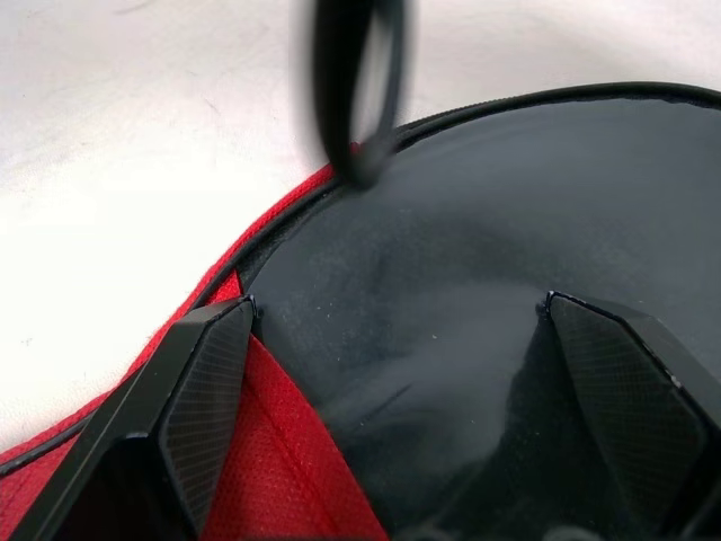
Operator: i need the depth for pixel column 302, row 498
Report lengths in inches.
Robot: 3.1
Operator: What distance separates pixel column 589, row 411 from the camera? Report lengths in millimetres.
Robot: 83
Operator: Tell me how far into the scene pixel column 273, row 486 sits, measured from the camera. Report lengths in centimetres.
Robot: 8.1
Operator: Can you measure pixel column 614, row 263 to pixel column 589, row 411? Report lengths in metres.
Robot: 0.046
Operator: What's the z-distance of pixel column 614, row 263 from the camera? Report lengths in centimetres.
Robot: 11.2
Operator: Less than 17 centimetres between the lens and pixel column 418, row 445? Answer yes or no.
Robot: yes
